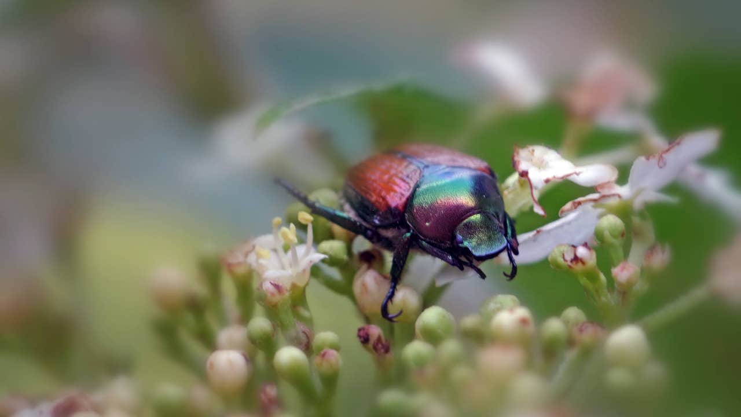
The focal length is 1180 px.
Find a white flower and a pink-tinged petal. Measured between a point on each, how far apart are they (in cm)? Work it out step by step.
White flower: at (653, 173), depth ≈ 6.7 cm
Pink-tinged petal: at (556, 171), depth ≈ 6.7 cm
Difference in the image plane ≈ 0.6 cm
Depth difference = 6.7 − 6.7 = 0.0 cm
Straight-line distance = √(difference in the image plane² + depth difference²) = √(0.6² + 0.0²) = 0.6 cm
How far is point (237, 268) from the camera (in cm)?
7.3
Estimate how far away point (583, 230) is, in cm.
6.7
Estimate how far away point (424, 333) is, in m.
0.065
